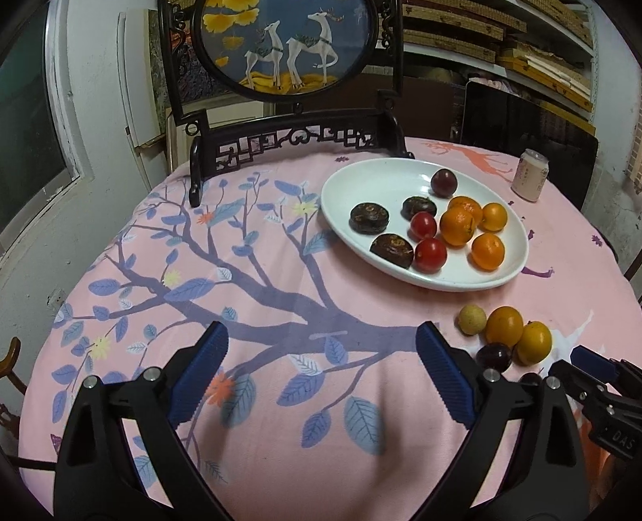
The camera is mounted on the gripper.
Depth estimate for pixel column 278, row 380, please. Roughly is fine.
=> Around 16cm.
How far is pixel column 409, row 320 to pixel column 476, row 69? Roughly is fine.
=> Around 132cm.
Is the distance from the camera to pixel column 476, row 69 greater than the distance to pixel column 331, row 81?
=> Yes.
